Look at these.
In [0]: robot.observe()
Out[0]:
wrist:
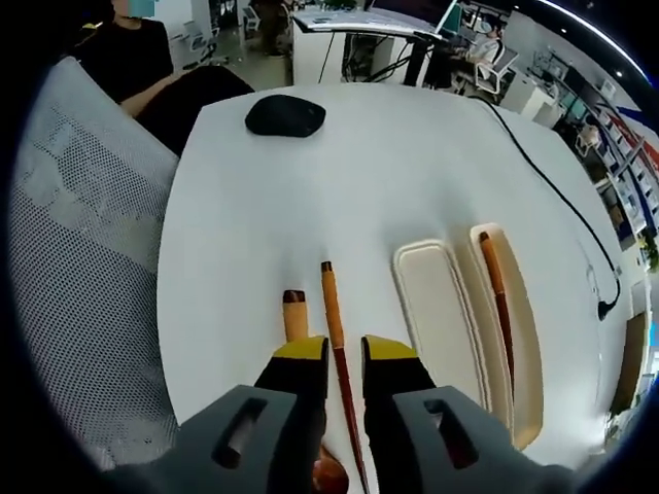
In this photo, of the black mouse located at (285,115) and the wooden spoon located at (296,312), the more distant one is the black mouse.
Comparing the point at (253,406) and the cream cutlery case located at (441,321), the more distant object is the cream cutlery case located at (441,321).
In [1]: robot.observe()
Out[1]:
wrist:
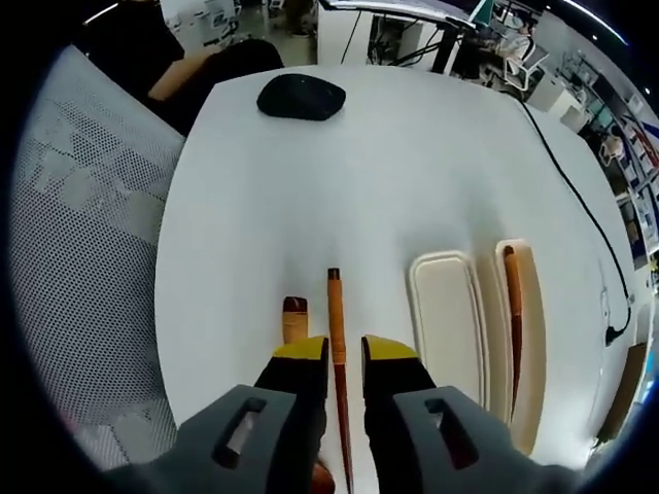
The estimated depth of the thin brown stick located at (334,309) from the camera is 13 cm.
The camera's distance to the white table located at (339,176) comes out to 18 cm.
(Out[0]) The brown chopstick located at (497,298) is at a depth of 16 cm.
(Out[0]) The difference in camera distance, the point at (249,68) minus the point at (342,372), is 197 cm.
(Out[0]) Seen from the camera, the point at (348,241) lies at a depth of 18 cm.
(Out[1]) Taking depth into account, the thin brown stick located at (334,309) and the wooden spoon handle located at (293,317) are 3 cm apart.
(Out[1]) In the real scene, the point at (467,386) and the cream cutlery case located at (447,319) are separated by 6 cm, point to point.
